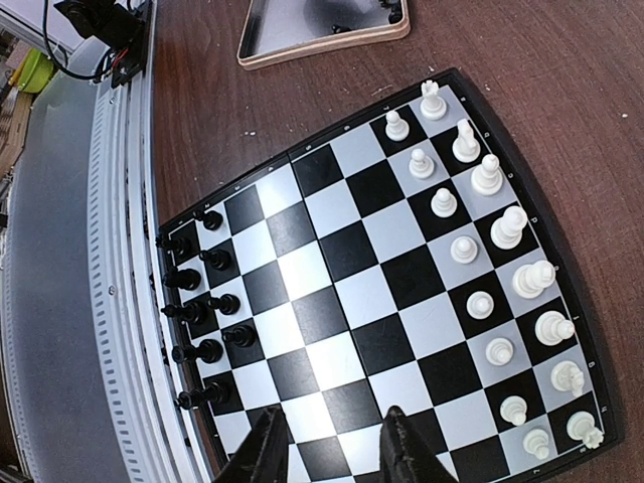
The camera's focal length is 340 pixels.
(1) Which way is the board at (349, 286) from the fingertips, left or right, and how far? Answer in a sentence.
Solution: I need to move sideways to line up with the board at (349, 286), and the move is 0.5 in right.
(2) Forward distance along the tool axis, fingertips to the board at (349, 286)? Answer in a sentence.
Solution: For the fingertips to be even with the board at (349, 286), the arm must advance 4.7 in.
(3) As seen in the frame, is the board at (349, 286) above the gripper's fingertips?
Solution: Yes.
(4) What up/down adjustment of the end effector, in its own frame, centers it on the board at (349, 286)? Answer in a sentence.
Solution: The up/down offset of the board at (349, 286) from the tool axis, in the gripper's frame, is 1.0 in down.
